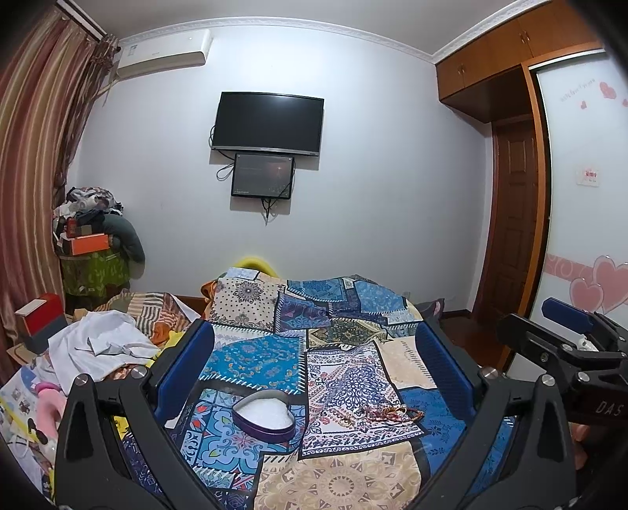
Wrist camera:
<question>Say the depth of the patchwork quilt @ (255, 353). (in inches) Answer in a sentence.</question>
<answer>The patchwork quilt @ (255, 353) lies at roughly 19.9 in from the camera.</answer>
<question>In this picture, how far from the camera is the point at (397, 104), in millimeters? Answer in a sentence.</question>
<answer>The range from the camera to the point at (397, 104) is 1628 mm.</answer>
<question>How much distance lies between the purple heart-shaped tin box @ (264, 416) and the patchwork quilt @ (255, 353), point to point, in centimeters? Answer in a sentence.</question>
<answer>A straight line from the purple heart-shaped tin box @ (264, 416) to the patchwork quilt @ (255, 353) would be 20.4 cm long.</answer>
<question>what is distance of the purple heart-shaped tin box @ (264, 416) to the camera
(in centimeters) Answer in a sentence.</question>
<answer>The purple heart-shaped tin box @ (264, 416) lies at roughly 31.1 cm from the camera.</answer>
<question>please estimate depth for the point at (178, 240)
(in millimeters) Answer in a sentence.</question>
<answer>The range from the camera to the point at (178, 240) is 1552 mm.</answer>
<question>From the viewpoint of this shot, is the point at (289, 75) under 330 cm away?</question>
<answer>Yes.</answer>
